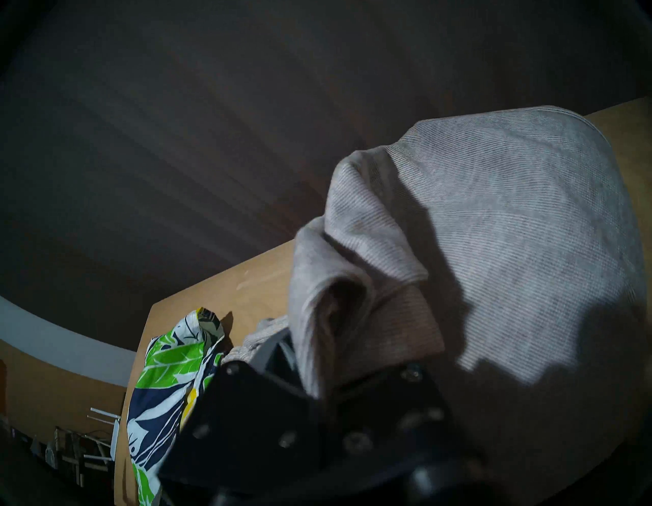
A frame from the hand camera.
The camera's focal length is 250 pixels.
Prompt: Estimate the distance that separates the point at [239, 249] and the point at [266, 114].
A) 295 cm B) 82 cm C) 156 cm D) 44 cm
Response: B) 82 cm

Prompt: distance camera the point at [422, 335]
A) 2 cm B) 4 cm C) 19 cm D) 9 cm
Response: D) 9 cm

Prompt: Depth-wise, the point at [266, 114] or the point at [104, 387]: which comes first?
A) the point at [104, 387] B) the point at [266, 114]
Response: B) the point at [266, 114]

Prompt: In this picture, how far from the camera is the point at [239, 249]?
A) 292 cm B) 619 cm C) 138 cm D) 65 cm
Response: C) 138 cm

